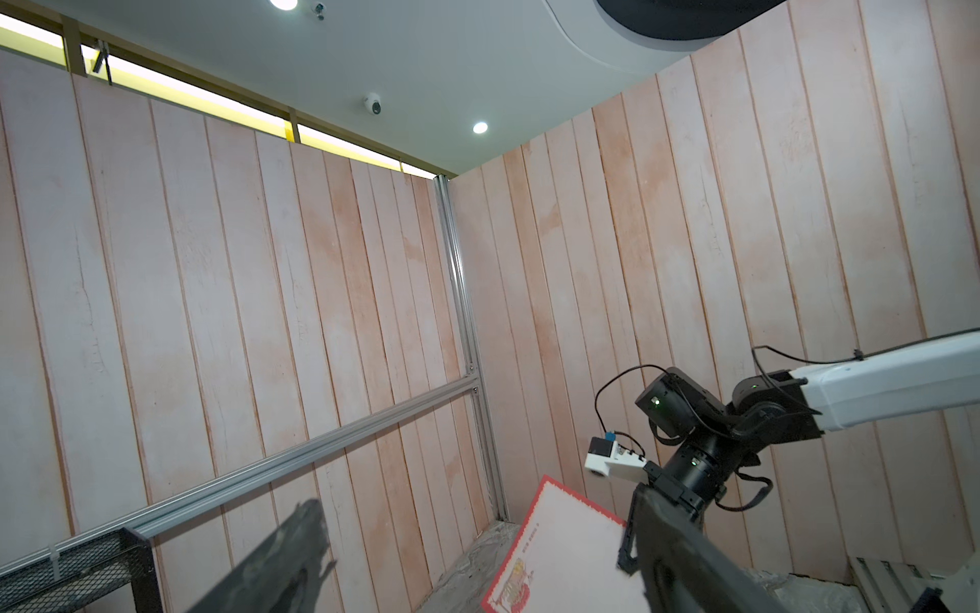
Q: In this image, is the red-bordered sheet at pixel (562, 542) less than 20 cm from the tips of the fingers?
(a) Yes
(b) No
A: (b) No
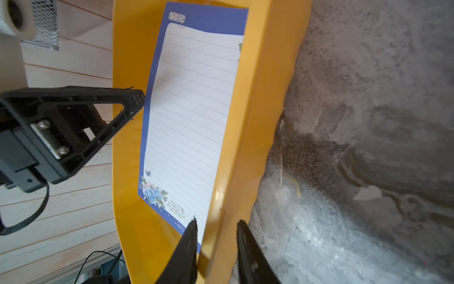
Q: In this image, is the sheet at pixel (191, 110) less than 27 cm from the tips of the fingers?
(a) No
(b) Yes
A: (b) Yes
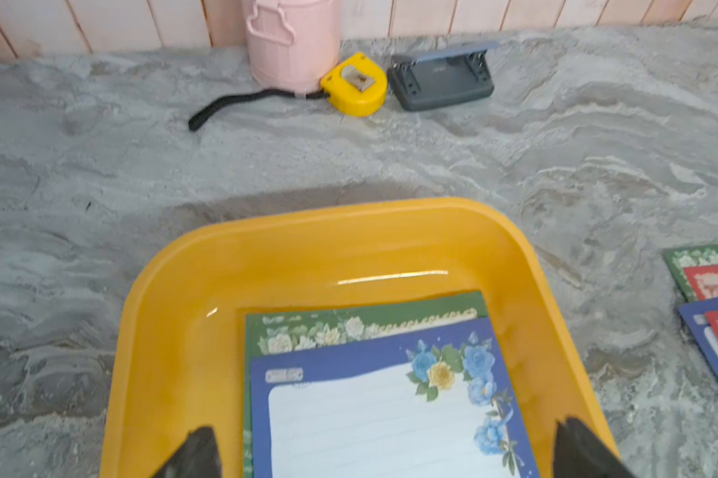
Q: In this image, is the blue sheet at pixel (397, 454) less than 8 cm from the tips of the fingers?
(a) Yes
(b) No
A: (b) No
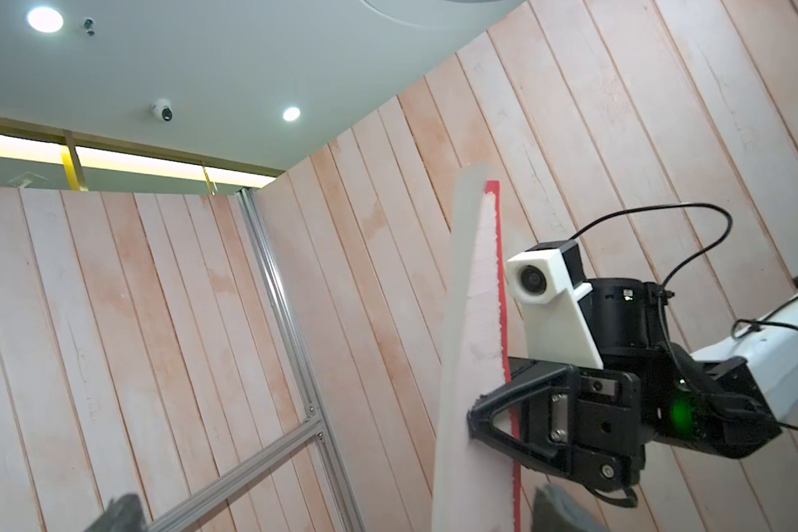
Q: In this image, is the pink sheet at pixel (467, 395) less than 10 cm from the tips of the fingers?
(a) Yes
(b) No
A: (b) No
